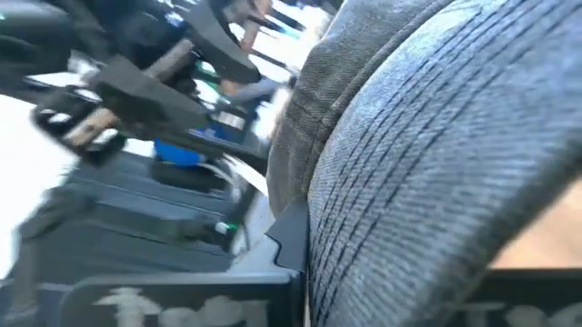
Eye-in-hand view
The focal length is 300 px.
Pixel column 299, row 213 has a depth from the camera of 9.0 cm.
Pixel column 22, row 29 has a depth from the camera of 21.1 cm.
Pixel column 205, row 32 has a depth from the camera of 19.1 cm.
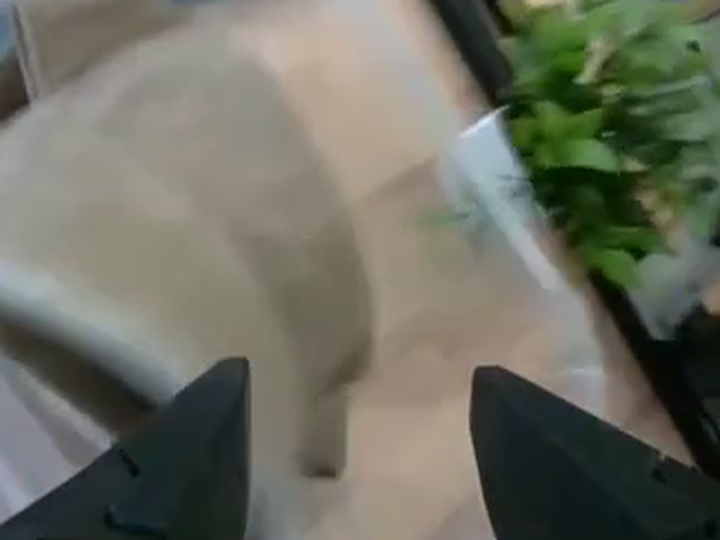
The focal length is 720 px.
Pixel column 607, row 165 has a depth from the camera of 40.6 cm.
Pixel column 394, row 505 has a depth from the camera of 41.3 cm.
Pixel column 676, row 167 has a depth from the camera of 42.2 cm.
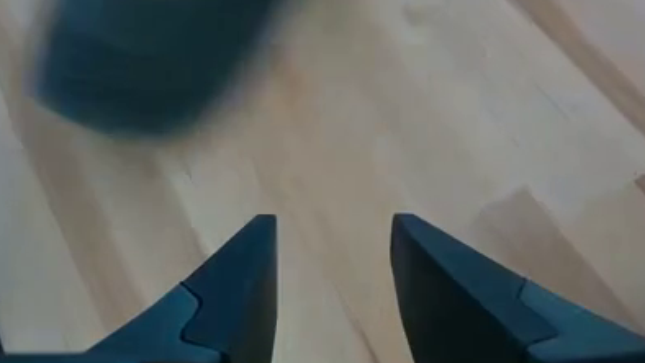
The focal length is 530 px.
Pixel column 177, row 260 has a depth from the camera of 26.1 cm.
Pixel column 491, row 172 has a depth from the camera of 21.7 cm.
Pixel column 313, row 44 has a depth from the camera of 25.3 cm.
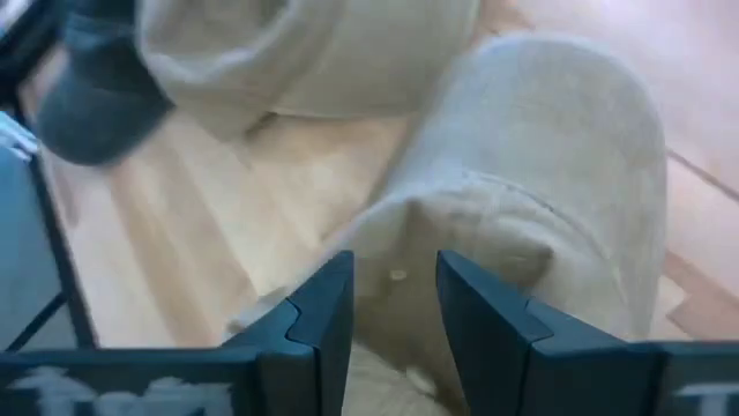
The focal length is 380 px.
Pixel column 657, row 57 has a depth from the camera of 18.7 cm.
Pixel column 307, row 95 has a depth from the camera of 23.5 cm.
Pixel column 83, row 148 has a depth from the camera of 31.6 cm.
